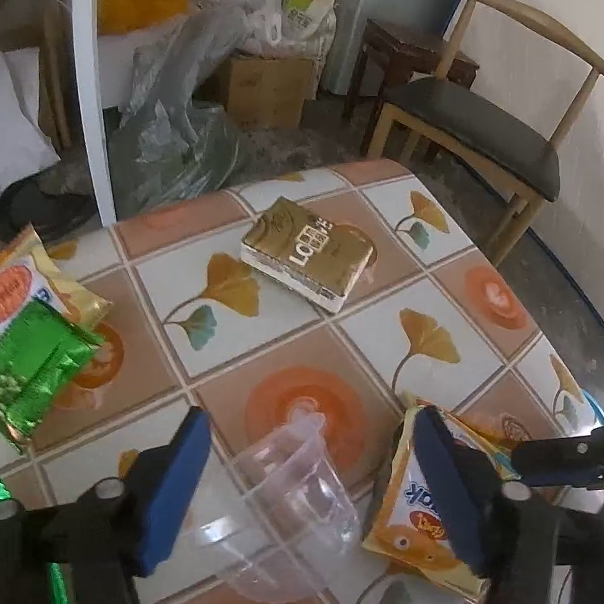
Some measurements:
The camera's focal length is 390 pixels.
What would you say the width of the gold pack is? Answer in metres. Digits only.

0.075

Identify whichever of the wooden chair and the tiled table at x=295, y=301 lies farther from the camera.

wooden chair

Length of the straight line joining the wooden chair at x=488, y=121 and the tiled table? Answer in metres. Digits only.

0.745

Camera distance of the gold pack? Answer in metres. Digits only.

0.232

